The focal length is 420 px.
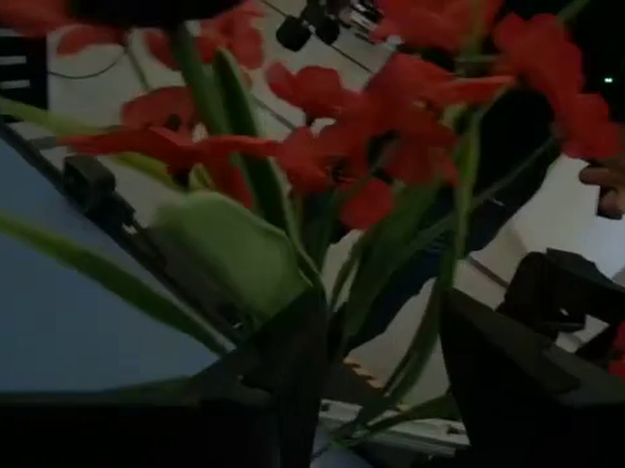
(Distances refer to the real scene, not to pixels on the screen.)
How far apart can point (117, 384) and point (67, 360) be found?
0.146 ft

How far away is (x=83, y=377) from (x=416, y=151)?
34.8cm

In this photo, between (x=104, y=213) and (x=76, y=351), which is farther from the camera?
(x=104, y=213)

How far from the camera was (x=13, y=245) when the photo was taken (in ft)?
1.361

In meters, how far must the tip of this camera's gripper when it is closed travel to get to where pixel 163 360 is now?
0.320

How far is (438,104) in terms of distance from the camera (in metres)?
0.091

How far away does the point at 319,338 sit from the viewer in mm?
88

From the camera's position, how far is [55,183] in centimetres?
48.9

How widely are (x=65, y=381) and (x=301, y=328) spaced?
13.12 inches

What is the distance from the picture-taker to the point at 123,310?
0.403 metres

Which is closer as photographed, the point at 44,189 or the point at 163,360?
the point at 163,360

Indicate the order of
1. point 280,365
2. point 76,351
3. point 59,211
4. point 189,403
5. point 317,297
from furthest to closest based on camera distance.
point 59,211 → point 76,351 → point 317,297 → point 280,365 → point 189,403

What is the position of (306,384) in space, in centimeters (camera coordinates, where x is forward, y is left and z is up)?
(7.8, 0.1, -2.8)

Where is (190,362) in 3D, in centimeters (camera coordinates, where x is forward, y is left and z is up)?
(38.3, 10.7, -11.4)

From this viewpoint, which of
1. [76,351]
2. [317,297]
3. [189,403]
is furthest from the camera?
[76,351]

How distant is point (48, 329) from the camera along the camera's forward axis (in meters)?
0.366

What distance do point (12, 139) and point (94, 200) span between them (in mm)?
155

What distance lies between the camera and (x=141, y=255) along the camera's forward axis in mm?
454

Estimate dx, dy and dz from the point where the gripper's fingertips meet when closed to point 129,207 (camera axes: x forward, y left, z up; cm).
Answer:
(36.6, 21.6, 4.9)

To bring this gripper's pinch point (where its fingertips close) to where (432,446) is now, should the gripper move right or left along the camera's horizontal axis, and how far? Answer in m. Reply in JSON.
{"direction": "right", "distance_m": 0.067}

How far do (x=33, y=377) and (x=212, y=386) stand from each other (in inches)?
13.66

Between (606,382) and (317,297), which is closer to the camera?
(606,382)

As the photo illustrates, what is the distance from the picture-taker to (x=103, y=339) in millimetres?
375

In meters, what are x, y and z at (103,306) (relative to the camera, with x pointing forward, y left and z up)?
(0.398, 0.188, -0.066)

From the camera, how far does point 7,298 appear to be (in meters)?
0.375

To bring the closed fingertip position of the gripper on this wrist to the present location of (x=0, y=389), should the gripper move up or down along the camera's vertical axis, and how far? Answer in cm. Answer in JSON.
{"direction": "down", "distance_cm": 9.2}

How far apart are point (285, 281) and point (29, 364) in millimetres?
330
